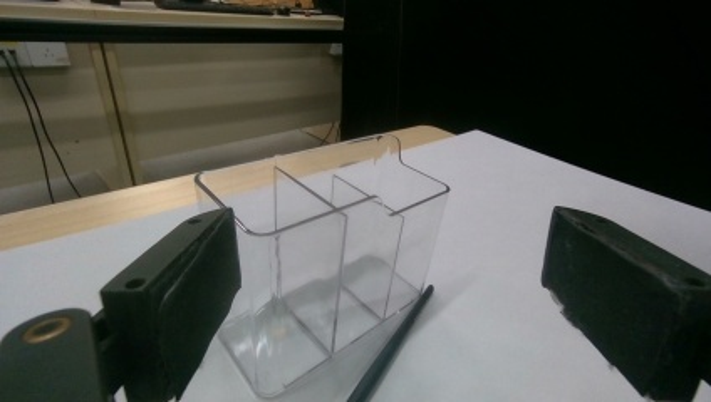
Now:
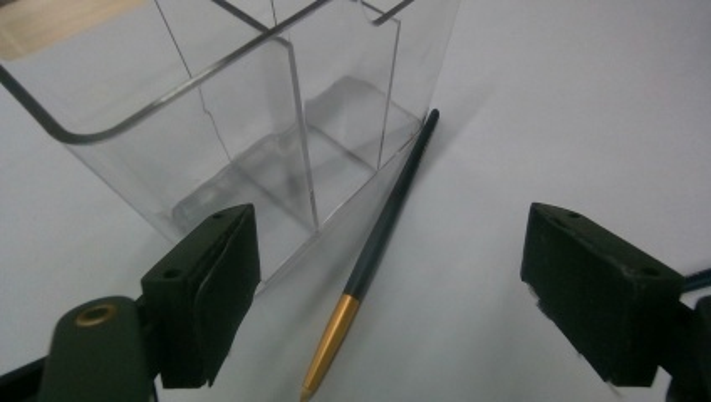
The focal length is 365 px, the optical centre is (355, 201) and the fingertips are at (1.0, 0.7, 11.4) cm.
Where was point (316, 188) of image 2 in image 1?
[338, 323]
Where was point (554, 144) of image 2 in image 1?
[522, 320]
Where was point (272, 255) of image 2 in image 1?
[294, 368]
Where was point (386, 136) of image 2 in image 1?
[391, 297]
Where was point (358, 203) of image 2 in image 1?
[365, 341]
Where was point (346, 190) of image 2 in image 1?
[358, 330]
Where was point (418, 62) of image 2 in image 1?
[415, 247]
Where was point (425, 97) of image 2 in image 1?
[422, 276]
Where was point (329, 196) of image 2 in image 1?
[345, 332]
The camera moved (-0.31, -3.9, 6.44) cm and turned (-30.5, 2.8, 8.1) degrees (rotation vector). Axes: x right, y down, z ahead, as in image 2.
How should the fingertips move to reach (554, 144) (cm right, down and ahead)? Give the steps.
In image 1: (522, 320)
Lens distortion: small
Corrected for the turn = (522, 320) rotated by (30.5, -2.8, -8.1) degrees = (500, 98)
Disparity in x = 500 - 554 = -54 px
Pixels from centre = 500 - 355 = 145 px
Depth = (focal length · move right - pixels from centre · move ahead) / disparity = (365 · (-0.31) - 145 · 6.44) / (-54) = (-113.15 - 933.8) / (-54) = -1046.95 / (-54) = 19.4 cm
Right of the camera = (x - centre x) · depth / focal length = (554 - 355) · 19.4 / 365 = 10.6 cm
Down from the camera = (y - centre y) · depth / focal length = (144 - 201) · 19.4 / 365 = -3.0 cm
From the fingertips = (right, down, depth) - fingertips = (10.6, -3.0, 19.4) - (1.0, 0.7, 11.4) = (9.6, -3.7, 8.0) cm
Is that point where the fingertips would close? no
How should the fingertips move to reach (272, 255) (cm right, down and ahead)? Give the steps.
In image 1: (294, 368)
Lens distortion: small
Corrected for the turn = (294, 368) rotated by (30.5, -2.8, -8.1) degrees = (291, 172)
Disparity in y = 172 - 255 = -83 px
Pixels from centre = 172 - 201 = -29 px
Depth = (focal length · move down - pixels from centre · move ahead) / disparity = (365 · (-3.9) - (-29) · 6.44) / (-83) = (-1423.5 - (-186.76)) / (-83) = -1236.74 / (-83) = 14.9 cm
Right of the camera = (x - centre x) · depth / focal length = (272 - 355) · 14.9 / 365 = -3.4 cm
Down from the camera = (y - centre y) · depth / focal length = (255 - 201) · 14.9 / 365 = 2.2 cm
From the fingertips = (right, down, depth) - fingertips = (-3.4, 2.2, 14.9) - (1.0, 0.7, 11.4) = (-4.4, 1.5, 3.5) cm
Is that point where the fingertips would close? no
